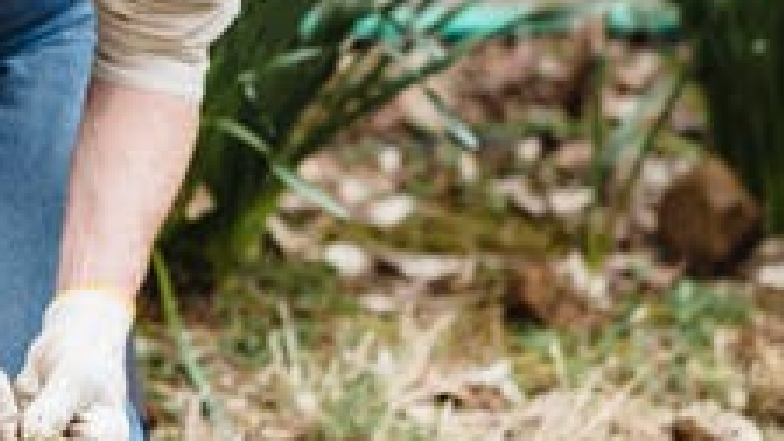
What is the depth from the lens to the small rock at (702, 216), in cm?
699.7
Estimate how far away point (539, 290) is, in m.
6.774
